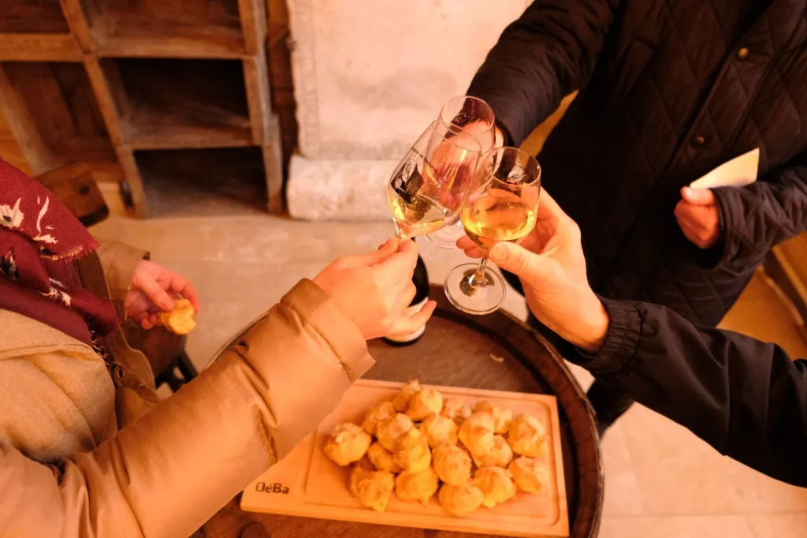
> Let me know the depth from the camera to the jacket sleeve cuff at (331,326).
68.4cm.
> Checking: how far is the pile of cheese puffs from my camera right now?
86.5cm.
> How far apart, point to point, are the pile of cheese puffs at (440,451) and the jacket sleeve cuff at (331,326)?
27.2cm.
